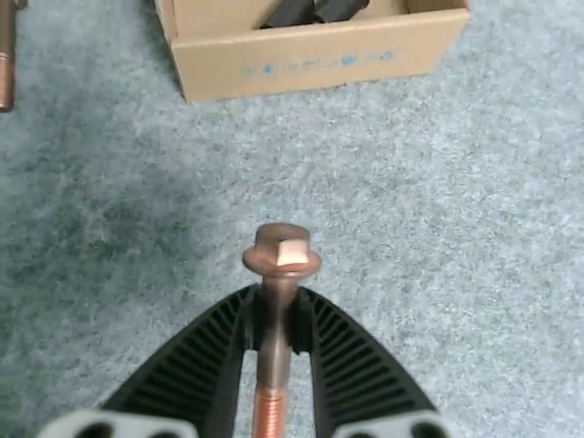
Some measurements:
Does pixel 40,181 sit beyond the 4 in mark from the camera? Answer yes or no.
yes
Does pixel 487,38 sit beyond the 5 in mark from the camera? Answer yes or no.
yes
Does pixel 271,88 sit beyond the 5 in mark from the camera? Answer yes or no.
yes
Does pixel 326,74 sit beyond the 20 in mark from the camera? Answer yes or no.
no
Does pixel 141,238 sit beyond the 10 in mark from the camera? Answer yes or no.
no
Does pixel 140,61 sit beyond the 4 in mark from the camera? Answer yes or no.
yes
